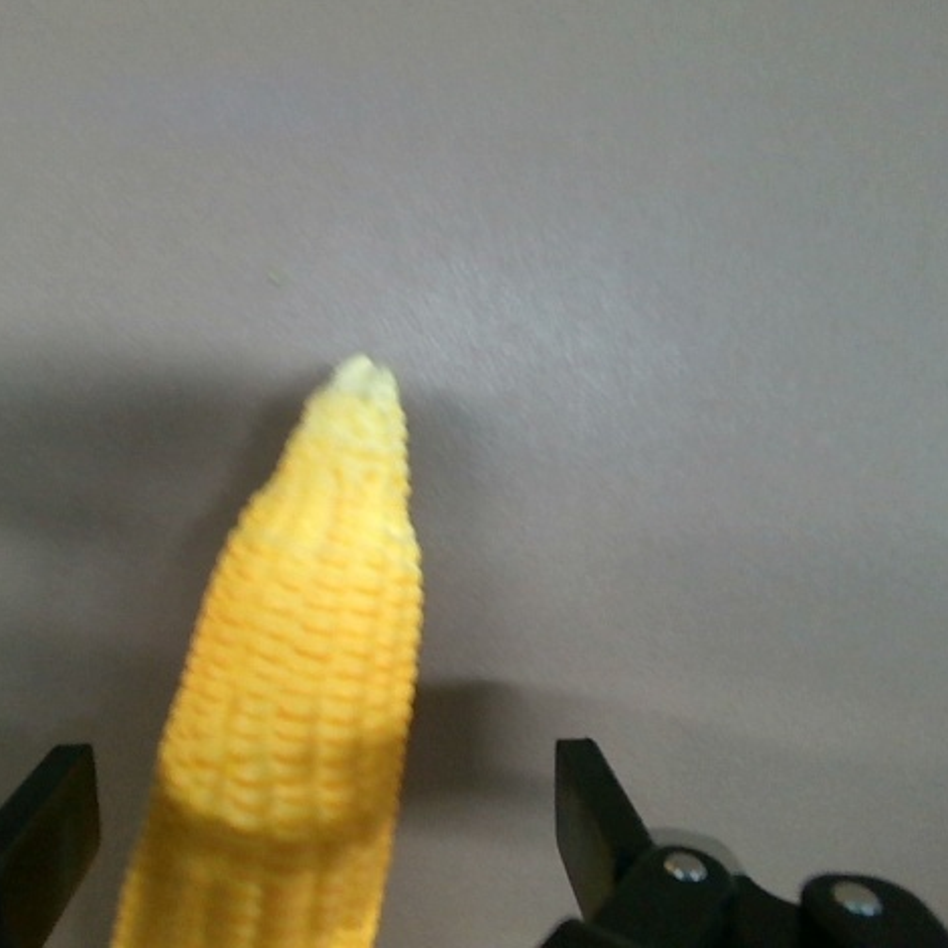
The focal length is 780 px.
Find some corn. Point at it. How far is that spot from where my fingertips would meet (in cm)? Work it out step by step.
Where the fingertips would meet: pixel (328, 751), depth ≈ 16.4 cm
Corn: pixel (265, 846), depth ≈ 13.0 cm
Ahead = object depth - fingertip depth = 13.0 - 16.4 = -3.4 cm
Right of the fingertips ≈ -0.8 cm
Down from the fingertips ≈ 0.4 cm
Total distance = √(ahead² + right² + down²) = √((-3.4)² + (-0.8)² + 0.4²) = 3.5 cm
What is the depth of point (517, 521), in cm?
16.5
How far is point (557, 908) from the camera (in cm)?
17.4
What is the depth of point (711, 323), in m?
0.163
